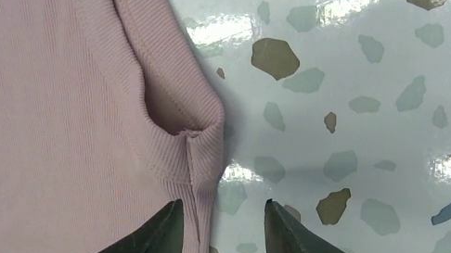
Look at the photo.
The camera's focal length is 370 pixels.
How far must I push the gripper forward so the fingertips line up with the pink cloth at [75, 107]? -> 2.8 inches
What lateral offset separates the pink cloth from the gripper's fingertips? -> left 3.2 inches
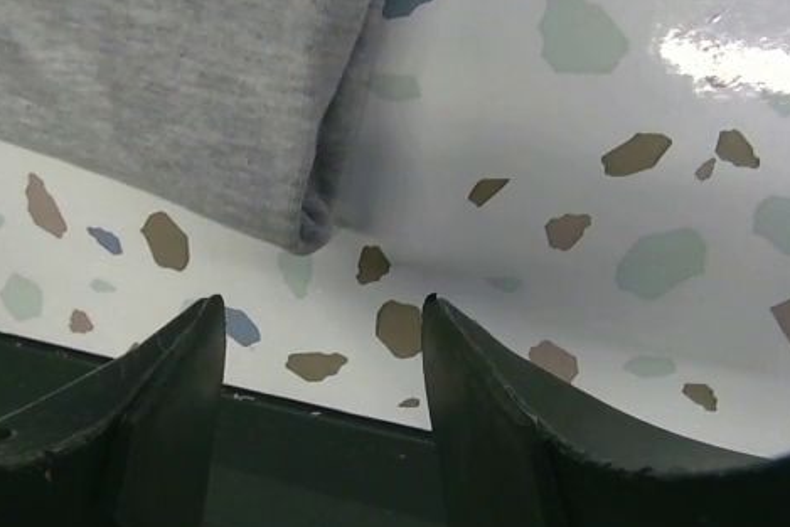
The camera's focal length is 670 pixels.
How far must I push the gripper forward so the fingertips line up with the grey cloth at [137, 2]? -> 1.9 inches
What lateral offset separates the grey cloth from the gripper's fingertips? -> left 1.6 inches
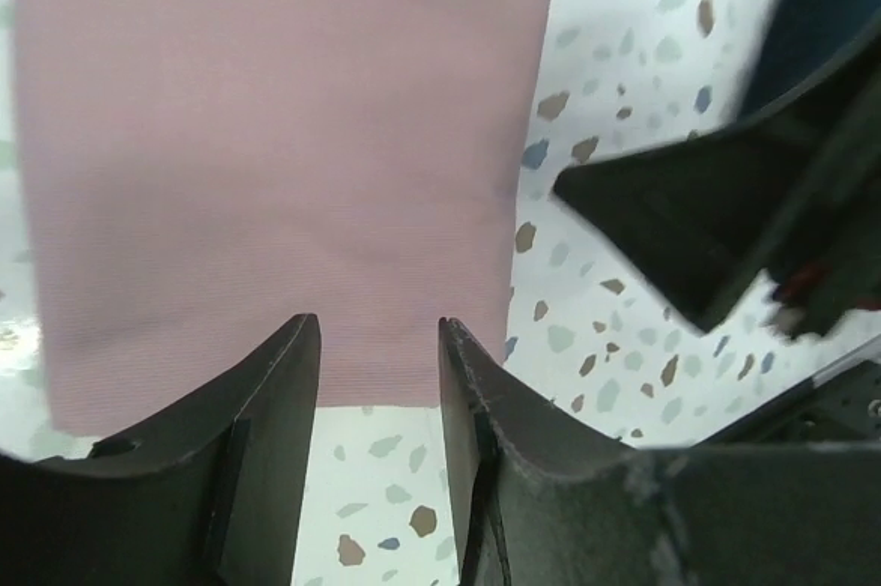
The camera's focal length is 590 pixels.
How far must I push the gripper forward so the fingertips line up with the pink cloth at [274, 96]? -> 4.6 inches
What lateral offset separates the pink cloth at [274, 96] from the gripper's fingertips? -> left 1.8 inches
